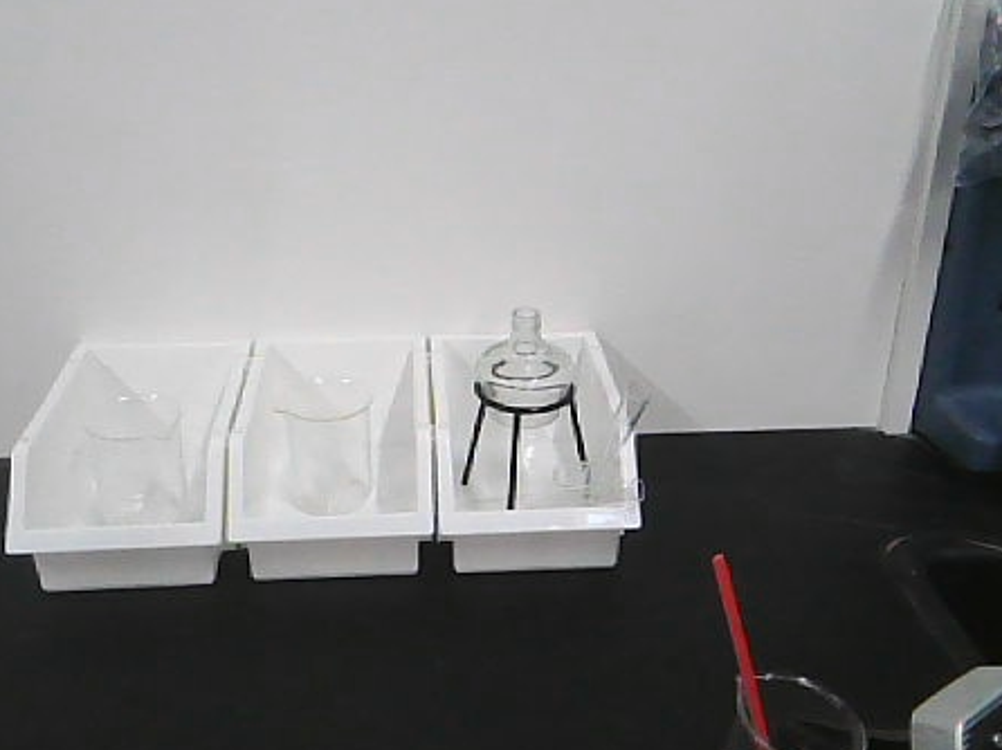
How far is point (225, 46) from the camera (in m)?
0.90
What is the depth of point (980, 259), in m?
1.00
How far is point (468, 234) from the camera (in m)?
0.99
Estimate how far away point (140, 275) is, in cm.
97.4
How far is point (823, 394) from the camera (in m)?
1.07
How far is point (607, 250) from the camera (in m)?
1.00
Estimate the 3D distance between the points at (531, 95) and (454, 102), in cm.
6.5
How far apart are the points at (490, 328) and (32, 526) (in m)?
0.43
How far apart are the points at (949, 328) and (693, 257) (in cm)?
25.2
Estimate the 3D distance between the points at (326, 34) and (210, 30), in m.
0.10
